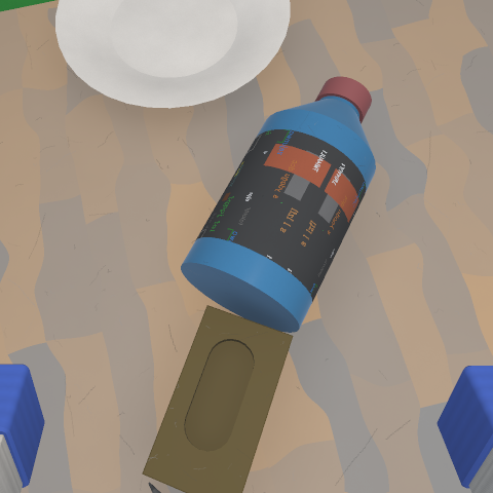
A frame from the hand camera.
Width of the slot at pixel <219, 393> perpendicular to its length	2.2 cm
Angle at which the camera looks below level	69°
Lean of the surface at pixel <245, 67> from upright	67°
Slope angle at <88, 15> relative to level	24°
